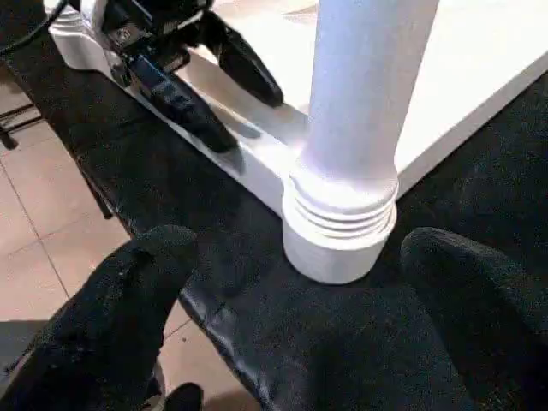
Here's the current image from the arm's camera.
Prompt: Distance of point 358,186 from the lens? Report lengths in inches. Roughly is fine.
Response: approx. 6 in

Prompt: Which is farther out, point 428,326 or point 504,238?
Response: point 504,238

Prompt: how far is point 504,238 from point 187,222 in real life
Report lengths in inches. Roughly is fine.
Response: approx. 9 in

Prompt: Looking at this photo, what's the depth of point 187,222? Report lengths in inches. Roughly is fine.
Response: approx. 10 in

